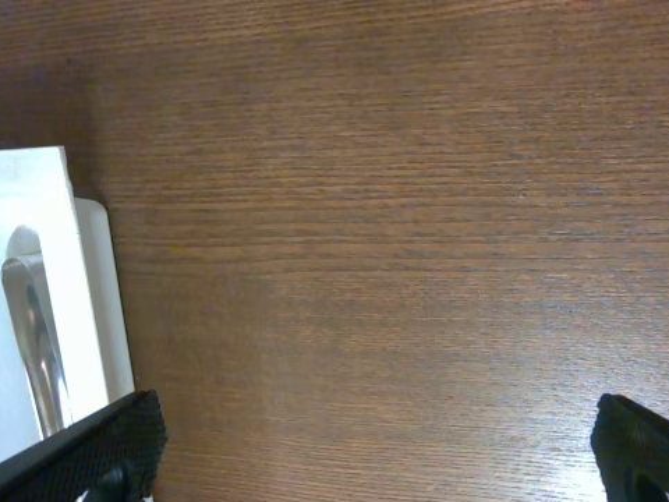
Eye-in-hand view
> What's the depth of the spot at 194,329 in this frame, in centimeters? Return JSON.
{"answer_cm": 23.2}
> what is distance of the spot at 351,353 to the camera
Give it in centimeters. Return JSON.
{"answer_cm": 21.3}
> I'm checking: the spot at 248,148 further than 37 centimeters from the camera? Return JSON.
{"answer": false}
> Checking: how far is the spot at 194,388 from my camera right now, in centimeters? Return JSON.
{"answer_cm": 23.9}
